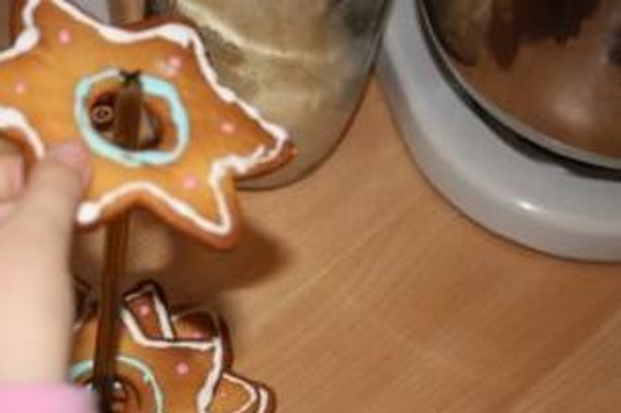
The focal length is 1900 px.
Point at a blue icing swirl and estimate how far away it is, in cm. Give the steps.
Location: (127, 154)
Edge pixels: (76, 105), (188, 140)
Span in the image = √((188 - 76)² + (140 - 105)²) = 117 px
Physical span ≈ 3.3 cm
Depth = focal length · physical span / span in the image = 1900 · 3.3 / 117 = 53.6 cm
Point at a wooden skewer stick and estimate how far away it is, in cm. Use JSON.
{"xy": [117, 256], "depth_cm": 57.4}
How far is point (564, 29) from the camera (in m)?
0.676
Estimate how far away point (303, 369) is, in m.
0.708
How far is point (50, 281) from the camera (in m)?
0.501
